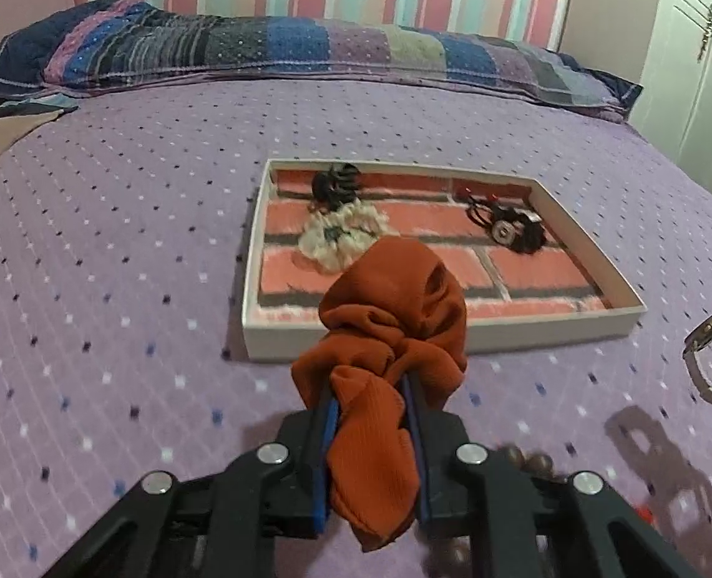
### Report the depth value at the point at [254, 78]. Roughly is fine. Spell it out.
Eight hundred thirty-five millimetres.

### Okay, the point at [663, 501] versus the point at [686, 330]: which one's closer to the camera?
The point at [663, 501].

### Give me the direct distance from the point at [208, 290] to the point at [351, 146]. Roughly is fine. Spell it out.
Three hundred twenty-eight millimetres.

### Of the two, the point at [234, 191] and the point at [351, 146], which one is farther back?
The point at [351, 146].

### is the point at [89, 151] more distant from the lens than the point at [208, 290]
Yes.

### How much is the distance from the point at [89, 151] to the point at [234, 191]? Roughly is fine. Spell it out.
Three hundred twelve millimetres.

